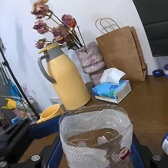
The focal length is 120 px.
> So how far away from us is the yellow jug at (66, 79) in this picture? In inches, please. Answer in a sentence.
Relative to the camera, the yellow jug at (66, 79) sits at a depth of 20.1 inches.
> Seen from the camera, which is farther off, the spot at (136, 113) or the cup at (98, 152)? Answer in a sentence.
Seen from the camera, of the spot at (136, 113) and the cup at (98, 152) the further one is the spot at (136, 113).
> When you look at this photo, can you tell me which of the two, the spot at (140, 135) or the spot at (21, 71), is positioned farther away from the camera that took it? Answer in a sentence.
Looking at the spot at (140, 135) and the spot at (21, 71), the one further back is the spot at (21, 71).
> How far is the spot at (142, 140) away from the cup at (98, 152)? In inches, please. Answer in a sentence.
Measured in 3D, the distance from the spot at (142, 140) to the cup at (98, 152) is 9.4 inches.
